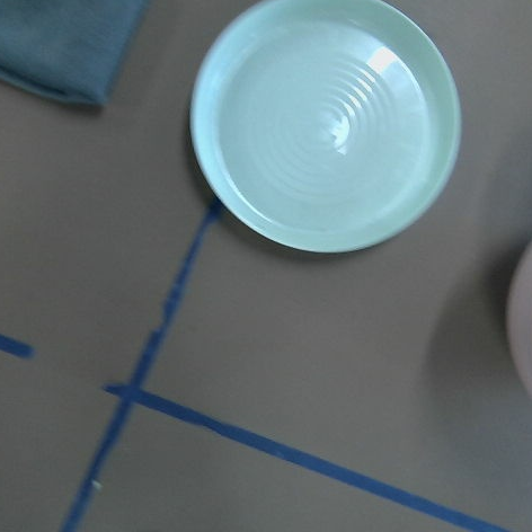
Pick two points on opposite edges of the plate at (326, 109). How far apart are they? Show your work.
True span ~ 19.3 cm
Edge pixels: (191, 121), (459, 121)
Span in the image = 459 - 191 = 268 px
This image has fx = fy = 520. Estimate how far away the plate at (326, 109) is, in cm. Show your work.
Depth = focal length * true span / span in the image = 520 * 19.3 / 268 = 37.4 cm
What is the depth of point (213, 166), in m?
0.36
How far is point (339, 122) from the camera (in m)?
0.38
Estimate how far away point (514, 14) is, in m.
0.40
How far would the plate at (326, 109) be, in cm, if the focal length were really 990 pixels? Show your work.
Depth = focal length * true span / span in the image = 990 * 19.3 / 268 = 71.3 cm
